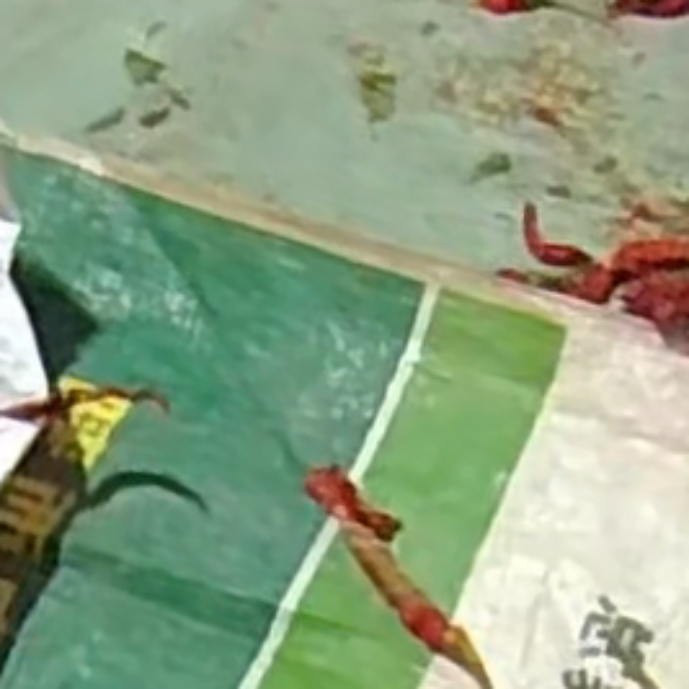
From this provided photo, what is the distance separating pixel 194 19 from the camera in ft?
2.451

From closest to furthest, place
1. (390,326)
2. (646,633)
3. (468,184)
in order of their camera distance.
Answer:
(646,633) < (390,326) < (468,184)

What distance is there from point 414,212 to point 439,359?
8.8 cm

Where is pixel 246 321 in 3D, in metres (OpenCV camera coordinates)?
(-0.035, -0.008, 0.614)

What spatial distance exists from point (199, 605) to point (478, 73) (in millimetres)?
281

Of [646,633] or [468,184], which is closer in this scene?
[646,633]

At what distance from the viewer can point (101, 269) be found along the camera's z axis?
622mm

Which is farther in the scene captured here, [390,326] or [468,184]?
[468,184]

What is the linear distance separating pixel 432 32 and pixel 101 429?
0.822ft

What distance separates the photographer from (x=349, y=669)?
1.771ft

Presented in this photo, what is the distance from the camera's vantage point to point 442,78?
725 mm

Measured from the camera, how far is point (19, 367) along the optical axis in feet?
1.797

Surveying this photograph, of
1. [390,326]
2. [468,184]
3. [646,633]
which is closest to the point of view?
[646,633]

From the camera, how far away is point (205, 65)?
717mm

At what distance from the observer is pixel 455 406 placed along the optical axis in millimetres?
595

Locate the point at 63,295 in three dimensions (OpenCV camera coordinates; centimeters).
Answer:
(-10.1, -1.7, 62.0)

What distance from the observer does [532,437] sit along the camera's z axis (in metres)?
0.581

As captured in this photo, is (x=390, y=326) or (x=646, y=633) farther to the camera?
(x=390, y=326)

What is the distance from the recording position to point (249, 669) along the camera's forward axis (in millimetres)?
544

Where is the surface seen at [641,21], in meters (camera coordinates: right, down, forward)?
(0.126, -0.136, 0.747)

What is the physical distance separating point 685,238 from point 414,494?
156 mm

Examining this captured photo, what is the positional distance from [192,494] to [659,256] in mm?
202

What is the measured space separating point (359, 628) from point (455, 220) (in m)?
0.187
